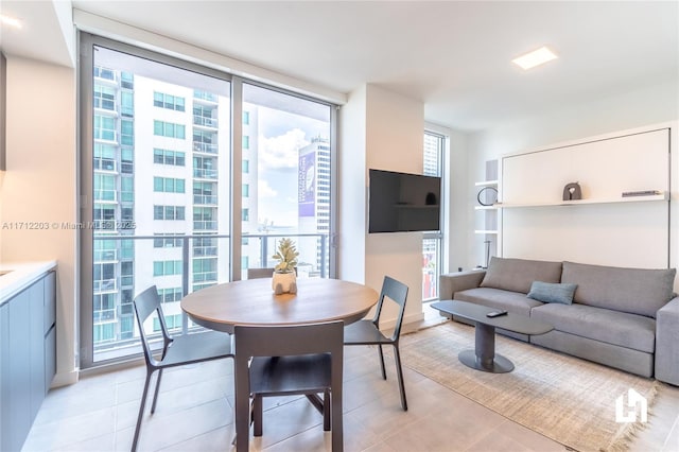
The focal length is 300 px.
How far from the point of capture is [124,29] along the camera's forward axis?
7.86 ft

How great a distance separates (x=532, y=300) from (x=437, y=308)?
1233 millimetres

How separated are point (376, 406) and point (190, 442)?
3.77 feet

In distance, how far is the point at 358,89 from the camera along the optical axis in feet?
11.6

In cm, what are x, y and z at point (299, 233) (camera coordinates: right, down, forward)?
(-51, 10, 381)

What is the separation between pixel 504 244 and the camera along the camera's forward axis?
4379 millimetres

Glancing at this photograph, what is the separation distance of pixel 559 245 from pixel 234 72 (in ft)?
14.2

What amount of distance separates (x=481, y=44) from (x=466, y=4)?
56 centimetres

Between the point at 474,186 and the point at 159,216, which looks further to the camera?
the point at 474,186

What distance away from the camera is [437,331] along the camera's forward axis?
3518 mm

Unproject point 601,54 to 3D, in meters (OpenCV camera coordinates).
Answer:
(2.34, -1.53, 2.69)

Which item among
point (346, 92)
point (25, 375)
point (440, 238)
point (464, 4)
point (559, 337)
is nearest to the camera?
point (25, 375)

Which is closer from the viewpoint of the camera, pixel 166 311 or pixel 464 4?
pixel 464 4

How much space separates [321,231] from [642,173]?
352cm

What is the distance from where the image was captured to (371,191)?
330cm

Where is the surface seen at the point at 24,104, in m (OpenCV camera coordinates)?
(-2.26, -0.87, 2.16)

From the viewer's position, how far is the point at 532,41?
2.51m

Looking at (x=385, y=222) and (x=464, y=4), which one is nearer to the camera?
(x=464, y=4)

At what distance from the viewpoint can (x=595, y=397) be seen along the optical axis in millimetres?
2184

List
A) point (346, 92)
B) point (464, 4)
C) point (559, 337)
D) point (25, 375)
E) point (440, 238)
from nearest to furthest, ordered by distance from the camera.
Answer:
point (25, 375) < point (464, 4) < point (559, 337) < point (346, 92) < point (440, 238)

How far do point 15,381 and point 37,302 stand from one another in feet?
1.69

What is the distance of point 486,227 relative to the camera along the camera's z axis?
4891mm

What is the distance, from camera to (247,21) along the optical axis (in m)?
2.34
